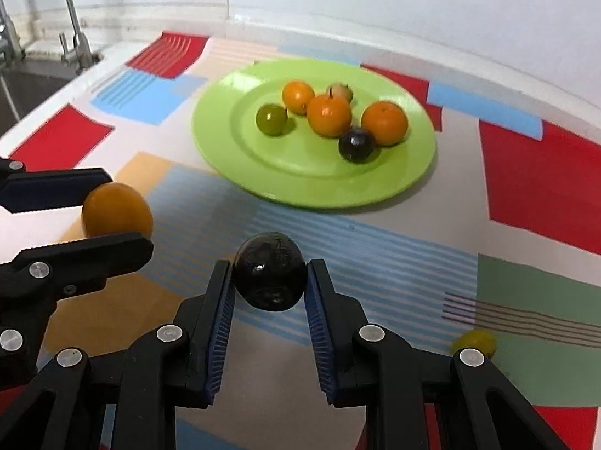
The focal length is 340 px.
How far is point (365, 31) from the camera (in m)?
0.368
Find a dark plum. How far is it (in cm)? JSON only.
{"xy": [270, 277], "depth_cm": 10.8}
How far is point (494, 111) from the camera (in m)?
0.329
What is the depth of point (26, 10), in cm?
55.7
